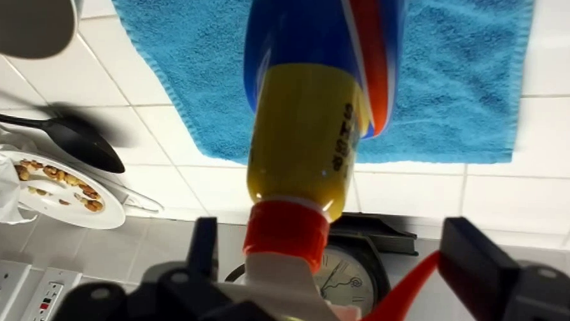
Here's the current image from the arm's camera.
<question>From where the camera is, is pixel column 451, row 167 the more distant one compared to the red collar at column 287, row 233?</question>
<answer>Yep</answer>
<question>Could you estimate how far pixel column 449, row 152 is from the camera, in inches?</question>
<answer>18.1 inches</answer>
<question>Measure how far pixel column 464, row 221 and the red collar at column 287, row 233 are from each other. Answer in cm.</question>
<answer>6.0 centimeters</answer>
